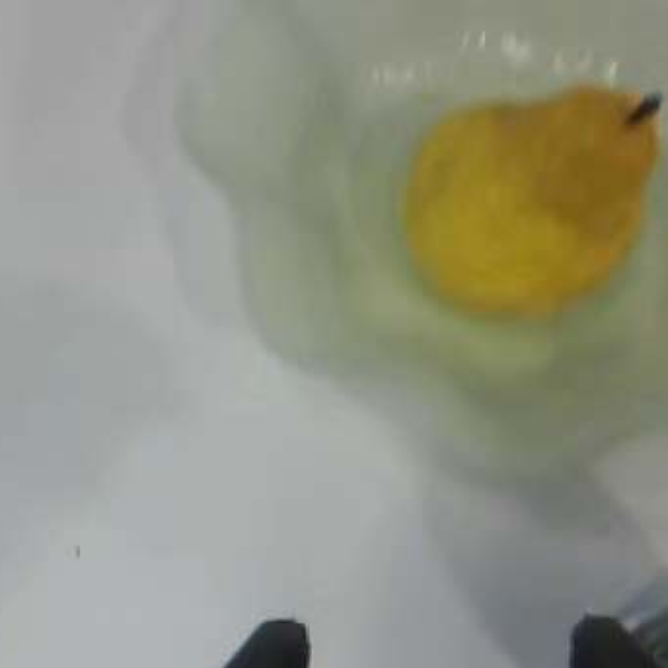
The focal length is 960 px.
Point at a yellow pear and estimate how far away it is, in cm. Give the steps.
Pixel: (530, 197)
Edge pixels: (529, 102), (529, 316)
Size in the image = 316 - 102 = 214 px
Physical size ≈ 6.2 cm
Distance = focal length × physical size / size in the image = 960 × 6.2 / 214 = 27.8 cm
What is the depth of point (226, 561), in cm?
29.4
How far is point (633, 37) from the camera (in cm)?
34.9
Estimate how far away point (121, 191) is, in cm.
32.5
